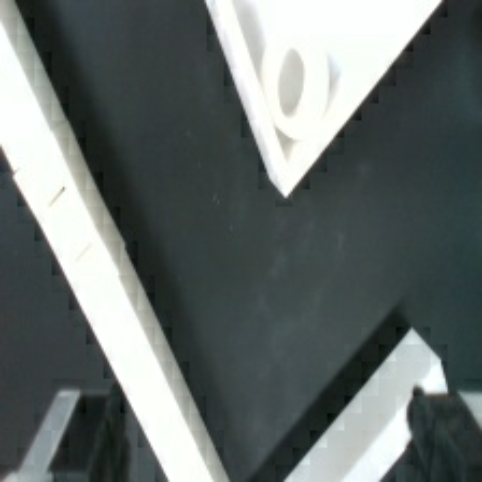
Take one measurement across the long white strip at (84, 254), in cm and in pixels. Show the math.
Physical size ≈ 3.2 cm
Opposite edges: (62, 265), (120, 238)
Size in the image = sqrt((120 - 62)^2 + (265 - 238)^2) = 64 px
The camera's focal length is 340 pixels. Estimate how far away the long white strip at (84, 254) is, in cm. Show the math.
Distance from the camera = focal length * physical size / size in the image = 340 * 3.2 / 64 = 17.0 cm
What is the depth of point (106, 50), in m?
0.184
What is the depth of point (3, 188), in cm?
18.3
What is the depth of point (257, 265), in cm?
22.3
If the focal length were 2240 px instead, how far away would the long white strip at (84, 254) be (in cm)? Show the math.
Distance from the camera = focal length * physical size / size in the image = 2240 * 3.2 / 64 = 112.0 cm
